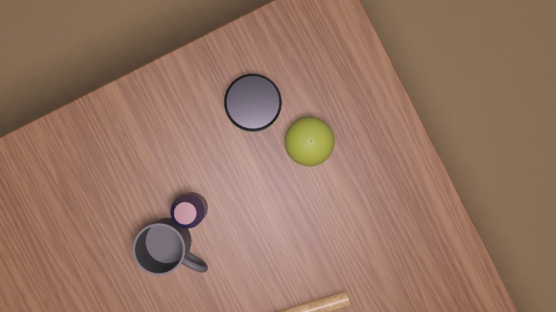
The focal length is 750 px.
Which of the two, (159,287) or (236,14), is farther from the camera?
(236,14)

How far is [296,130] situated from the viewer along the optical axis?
1.08m

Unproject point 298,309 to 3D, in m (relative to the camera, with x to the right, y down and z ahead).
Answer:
(0.031, 0.228, 1.110)

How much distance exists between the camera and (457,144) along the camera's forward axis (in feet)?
6.36

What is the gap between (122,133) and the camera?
44.34 inches

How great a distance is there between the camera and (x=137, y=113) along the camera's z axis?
3.699ft

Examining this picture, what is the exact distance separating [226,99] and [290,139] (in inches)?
4.40

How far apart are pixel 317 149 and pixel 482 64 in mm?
1020

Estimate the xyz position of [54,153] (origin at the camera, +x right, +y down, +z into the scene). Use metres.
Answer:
(-0.333, -0.004, 1.122)

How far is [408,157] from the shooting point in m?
1.14

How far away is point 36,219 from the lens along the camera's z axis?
1121 millimetres

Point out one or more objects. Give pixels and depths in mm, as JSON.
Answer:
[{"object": "mug", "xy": [165, 248], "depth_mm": 1123}, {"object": "can", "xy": [252, 102], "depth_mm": 1099}, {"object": "bottle", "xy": [189, 210], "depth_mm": 1011}]

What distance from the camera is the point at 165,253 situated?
1.12m

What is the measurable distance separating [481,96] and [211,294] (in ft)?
3.58

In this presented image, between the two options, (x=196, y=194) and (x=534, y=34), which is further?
(x=534, y=34)

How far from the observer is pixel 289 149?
1084 millimetres

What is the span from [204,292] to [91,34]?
1002 millimetres
